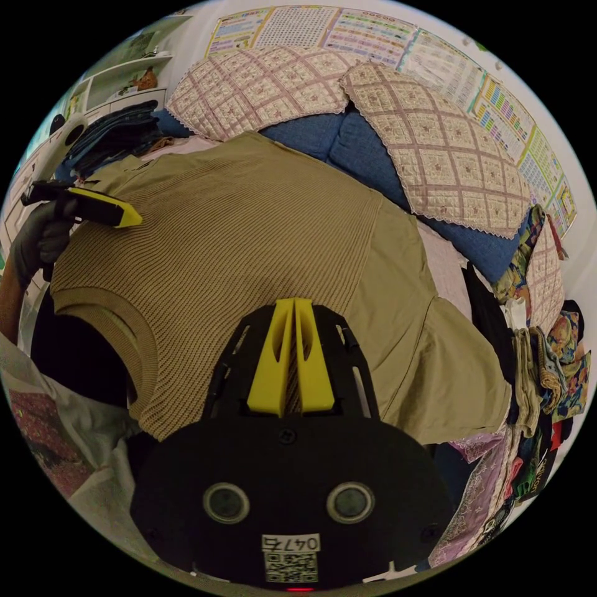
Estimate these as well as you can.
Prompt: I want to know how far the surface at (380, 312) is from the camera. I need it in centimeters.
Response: 26.0 cm

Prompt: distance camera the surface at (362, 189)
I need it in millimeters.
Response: 518 mm

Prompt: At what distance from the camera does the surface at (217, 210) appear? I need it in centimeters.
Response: 28.0 cm

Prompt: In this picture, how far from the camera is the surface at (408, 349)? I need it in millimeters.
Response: 244 mm

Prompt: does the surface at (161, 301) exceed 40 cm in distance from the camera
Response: no

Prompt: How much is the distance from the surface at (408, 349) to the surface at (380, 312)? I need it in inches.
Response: 3.1 in

